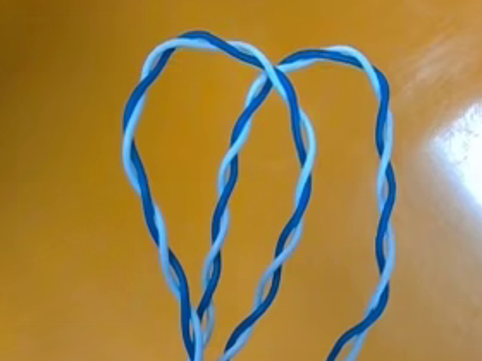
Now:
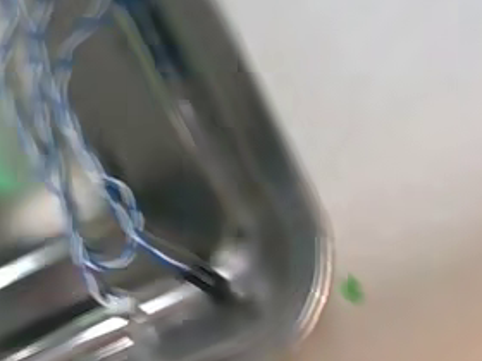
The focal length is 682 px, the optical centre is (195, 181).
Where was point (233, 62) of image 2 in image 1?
out of view
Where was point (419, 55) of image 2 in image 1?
out of view
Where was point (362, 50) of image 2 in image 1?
out of view
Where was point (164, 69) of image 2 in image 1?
out of view
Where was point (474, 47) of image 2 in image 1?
out of view
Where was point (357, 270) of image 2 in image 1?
out of view
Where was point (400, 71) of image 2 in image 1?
out of view
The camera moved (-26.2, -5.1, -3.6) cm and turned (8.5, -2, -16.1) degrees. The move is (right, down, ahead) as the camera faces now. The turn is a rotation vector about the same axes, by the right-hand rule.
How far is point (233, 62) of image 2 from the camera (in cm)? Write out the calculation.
Match in image 1: out of view, so can't triangulate
Depth: about 19.2 cm
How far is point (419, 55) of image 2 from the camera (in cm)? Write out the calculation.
Match in image 1: out of view, so can't triangulate
Depth: about 20.6 cm
